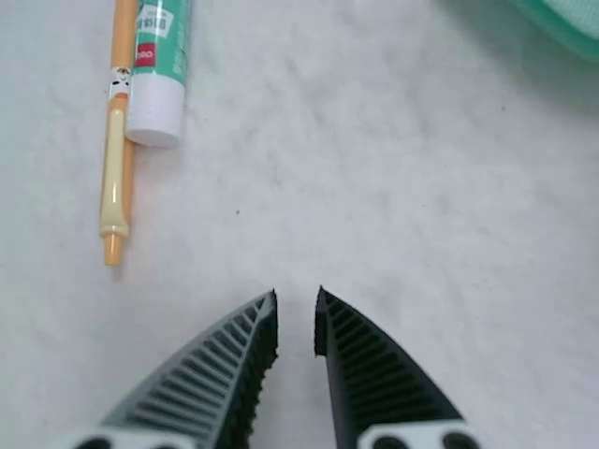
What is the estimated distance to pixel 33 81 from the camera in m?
0.197

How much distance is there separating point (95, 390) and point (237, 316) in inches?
3.66

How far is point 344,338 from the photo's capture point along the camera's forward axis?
4.50 inches

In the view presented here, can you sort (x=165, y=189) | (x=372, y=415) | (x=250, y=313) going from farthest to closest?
(x=165, y=189) → (x=250, y=313) → (x=372, y=415)

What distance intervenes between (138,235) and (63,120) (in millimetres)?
65

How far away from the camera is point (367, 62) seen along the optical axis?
161mm

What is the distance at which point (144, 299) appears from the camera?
0.569 ft

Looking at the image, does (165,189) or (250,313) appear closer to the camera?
(250,313)

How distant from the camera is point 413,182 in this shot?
6.05 inches

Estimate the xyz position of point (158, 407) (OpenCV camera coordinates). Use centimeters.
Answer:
(-2.8, 4.0, 9.1)

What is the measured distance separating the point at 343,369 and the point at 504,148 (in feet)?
0.318

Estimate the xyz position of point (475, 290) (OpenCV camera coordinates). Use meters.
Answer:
(0.064, 0.024, 0.146)

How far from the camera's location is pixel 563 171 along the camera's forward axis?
5.61 inches

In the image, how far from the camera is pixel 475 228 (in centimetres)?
14.8

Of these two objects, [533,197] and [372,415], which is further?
[533,197]

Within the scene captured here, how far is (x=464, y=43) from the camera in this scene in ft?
0.507

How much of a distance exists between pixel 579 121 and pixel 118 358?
0.192 meters

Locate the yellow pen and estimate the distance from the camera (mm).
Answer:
(116, 141), 173 mm
